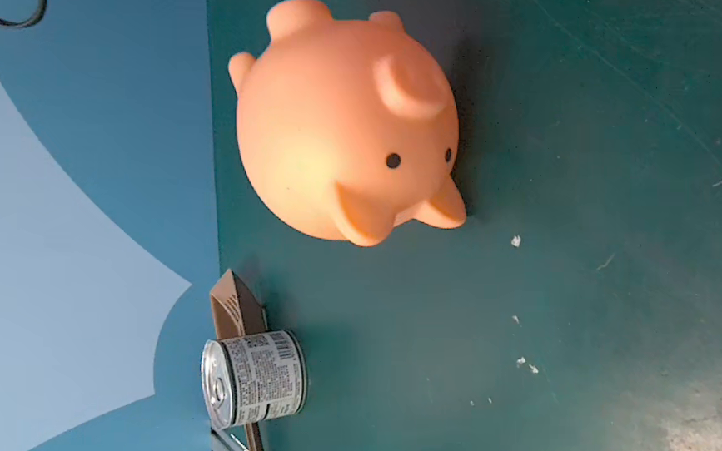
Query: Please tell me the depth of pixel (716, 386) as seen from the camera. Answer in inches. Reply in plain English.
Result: Pixel (716, 386) has a depth from the camera of 7.3 in.
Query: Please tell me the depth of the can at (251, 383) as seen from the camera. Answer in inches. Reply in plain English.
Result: The can at (251, 383) has a depth from the camera of 19.6 in.
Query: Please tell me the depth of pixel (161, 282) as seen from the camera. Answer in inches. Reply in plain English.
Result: Pixel (161, 282) has a depth from the camera of 29.1 in.
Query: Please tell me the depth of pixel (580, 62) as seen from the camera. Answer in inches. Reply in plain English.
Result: Pixel (580, 62) has a depth from the camera of 9.8 in.
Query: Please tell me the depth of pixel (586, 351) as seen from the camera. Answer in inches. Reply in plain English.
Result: Pixel (586, 351) has a depth from the camera of 9.6 in.
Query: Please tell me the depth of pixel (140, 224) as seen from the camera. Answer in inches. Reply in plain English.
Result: Pixel (140, 224) has a depth from the camera of 28.4 in.
